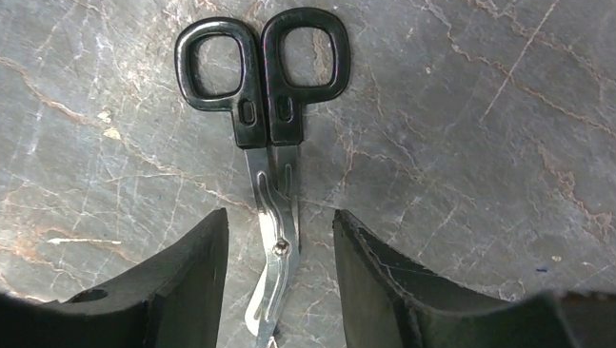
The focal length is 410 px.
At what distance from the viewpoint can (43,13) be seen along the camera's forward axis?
5.67 inches

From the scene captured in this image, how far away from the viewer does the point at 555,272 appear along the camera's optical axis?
17.3 centimetres

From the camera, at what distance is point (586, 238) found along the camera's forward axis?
0.168 meters

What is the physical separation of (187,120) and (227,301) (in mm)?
84

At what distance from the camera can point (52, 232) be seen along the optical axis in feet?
0.573

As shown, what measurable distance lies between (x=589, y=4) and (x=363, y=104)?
0.080 m

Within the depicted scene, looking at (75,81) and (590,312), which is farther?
(75,81)

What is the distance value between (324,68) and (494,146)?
7.0 cm

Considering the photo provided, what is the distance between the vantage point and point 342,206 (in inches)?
6.55

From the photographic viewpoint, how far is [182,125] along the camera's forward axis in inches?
6.18

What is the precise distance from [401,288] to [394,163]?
0.283 feet

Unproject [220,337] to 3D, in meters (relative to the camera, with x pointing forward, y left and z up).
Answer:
(0.190, 0.041, -0.076)

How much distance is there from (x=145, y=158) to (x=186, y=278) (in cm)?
9.2

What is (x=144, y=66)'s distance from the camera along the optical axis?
150 millimetres

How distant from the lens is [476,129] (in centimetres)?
15.5

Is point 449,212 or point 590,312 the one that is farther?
point 449,212

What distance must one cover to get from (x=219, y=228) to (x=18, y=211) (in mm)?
110

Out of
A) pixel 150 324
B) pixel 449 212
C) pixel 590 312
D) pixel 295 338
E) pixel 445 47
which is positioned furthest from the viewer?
pixel 295 338

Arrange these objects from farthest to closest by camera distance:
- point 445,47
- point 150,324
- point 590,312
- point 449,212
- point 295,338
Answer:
point 295,338, point 449,212, point 445,47, point 150,324, point 590,312

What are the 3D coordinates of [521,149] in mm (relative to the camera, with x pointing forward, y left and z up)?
(157, -79, 9)

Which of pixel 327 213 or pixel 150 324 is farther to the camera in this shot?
pixel 327 213

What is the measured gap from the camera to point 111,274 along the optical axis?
181 millimetres

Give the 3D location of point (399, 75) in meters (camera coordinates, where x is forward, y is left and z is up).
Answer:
(0.149, -0.032, 0.035)
